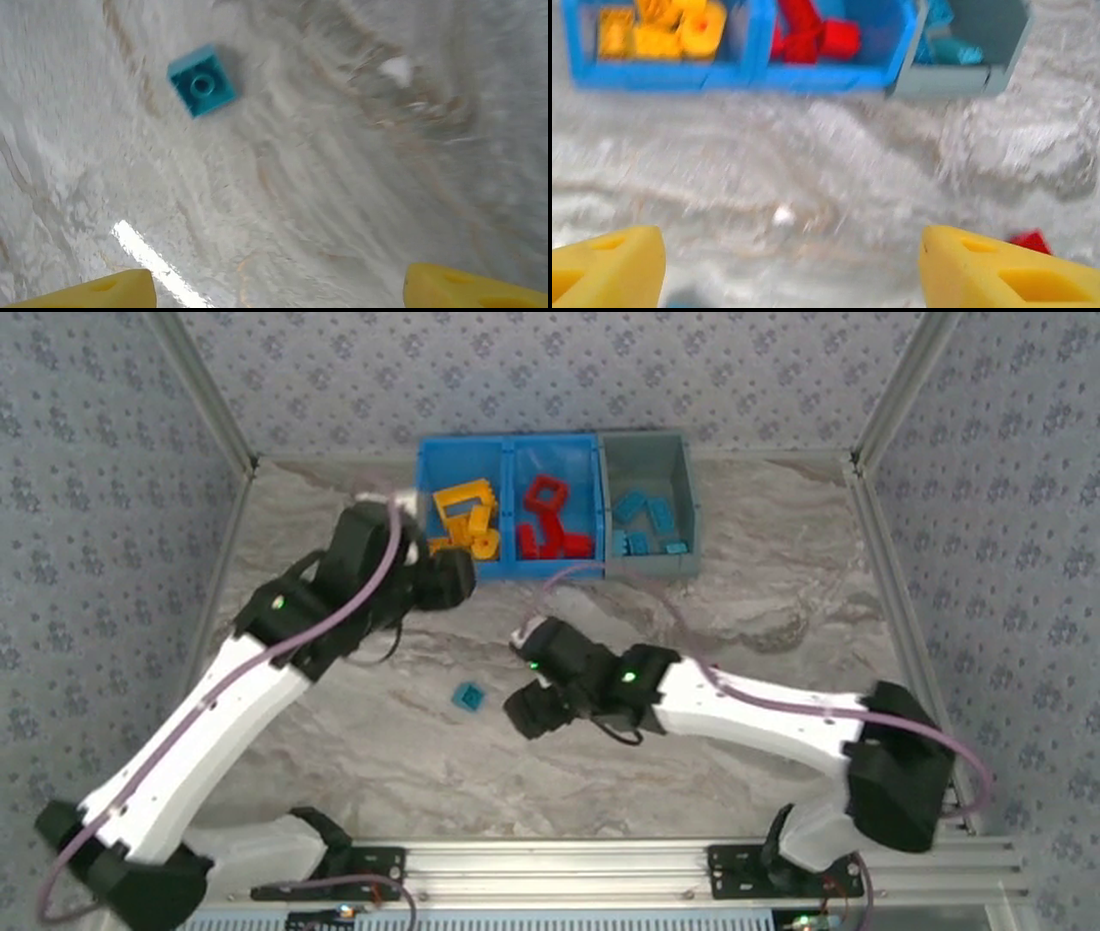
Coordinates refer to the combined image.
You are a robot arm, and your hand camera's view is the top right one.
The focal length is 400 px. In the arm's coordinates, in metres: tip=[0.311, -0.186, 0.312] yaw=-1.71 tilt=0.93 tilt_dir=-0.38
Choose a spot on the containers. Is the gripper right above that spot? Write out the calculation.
Containers: at (658, 74)
Going straight down, the gripper lands at: (688, 274)
Error right in the image ~ -0.048 m
Error up in the image ~ 0.159 m
Image right, in the arm's axes = (cos(yaw), sin(yaw)) = (cos(-1.71), sin(-1.71)) = (-0.139, -0.990)
Image up, in the arm's axes = (-sin(yaw), cos(yaw)) = (0.990, -0.139)
Move = error right * image right + error up * image up = -0.048 * (-0.139, -0.990) + 0.159 * (0.990, -0.139) = (0.164, 0.025) m
Goal = tip + move = (0.311, -0.186) + (0.164, 0.025) = (0.475, -0.161) m
Distance to move = sqrt(0.164**2 + 0.025**2) = 0.166 m
Lined up (within 0.02 m)? 0.166 >= 0.02, so no
